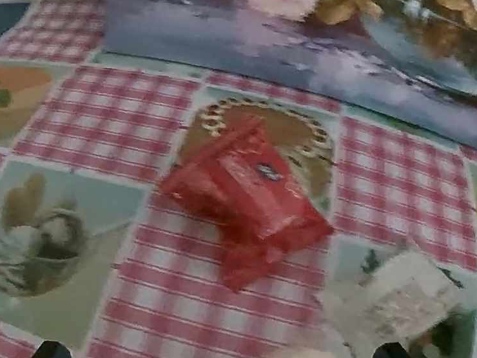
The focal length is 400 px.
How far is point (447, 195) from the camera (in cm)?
28.3
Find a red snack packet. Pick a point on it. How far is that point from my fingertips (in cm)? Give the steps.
Where the fingertips would meet: at (218, 340), depth ≈ 13.1 cm
Red snack packet: at (236, 183), depth ≈ 21.4 cm
Forward = object depth - fingertip depth = 21.4 - 13.1 = 8.3 cm
Right of the fingertips ≈ 1.0 cm
Down from the fingertips ≈ -6.4 cm
Total distance = √(forward² + right² + down²) = √(8.3² + 1.0² + (-6.4)²) = 10.5 cm
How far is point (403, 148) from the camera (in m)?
0.306
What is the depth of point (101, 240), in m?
0.242
